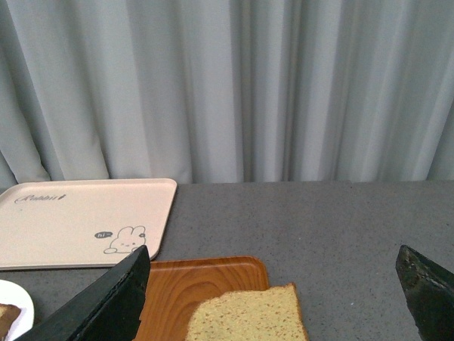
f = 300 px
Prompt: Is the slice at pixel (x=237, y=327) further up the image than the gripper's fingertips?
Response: no

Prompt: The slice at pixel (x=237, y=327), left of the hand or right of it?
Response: left

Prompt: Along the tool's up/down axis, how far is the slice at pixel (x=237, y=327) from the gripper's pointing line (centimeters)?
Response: down by 26.2 centimeters

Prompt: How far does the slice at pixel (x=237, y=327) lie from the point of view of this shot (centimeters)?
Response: 36.4 centimeters

